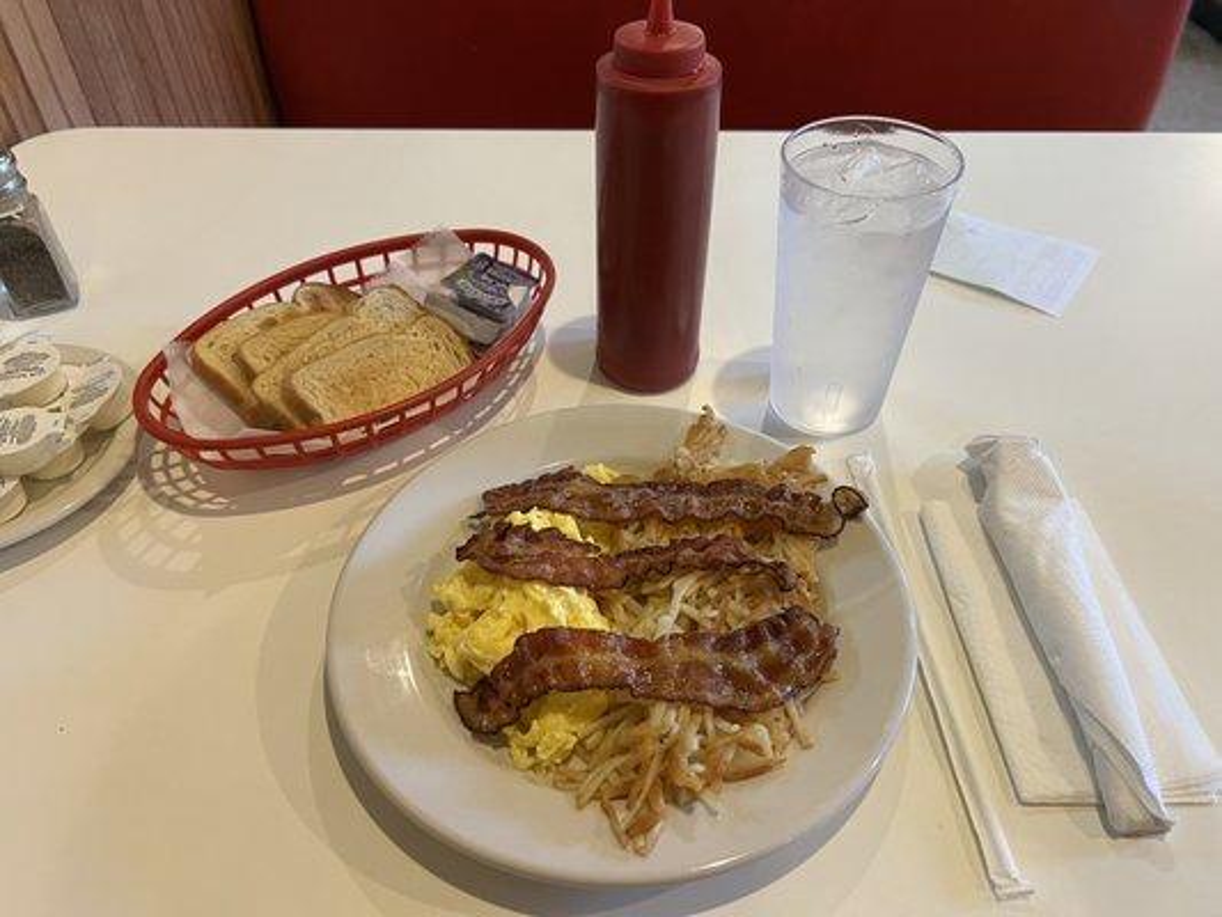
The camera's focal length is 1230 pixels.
How long is the red plastic basket from one end to the other? Roughly is fine.

221 millimeters.

What's the actual width across the white ceramic plate near (482,773)? Roughly is fine.

237 millimeters.

Now determine: the red plastic basket or the white ceramic plate near (482,773), which is farther from the camera?

The red plastic basket.

How wide does the hand have to open to take the drinking glass near (851,262)? Roughly is fine.

74 millimeters.

real length of the drinking glass near (851,262)? Roughly is fine.

161 millimeters.

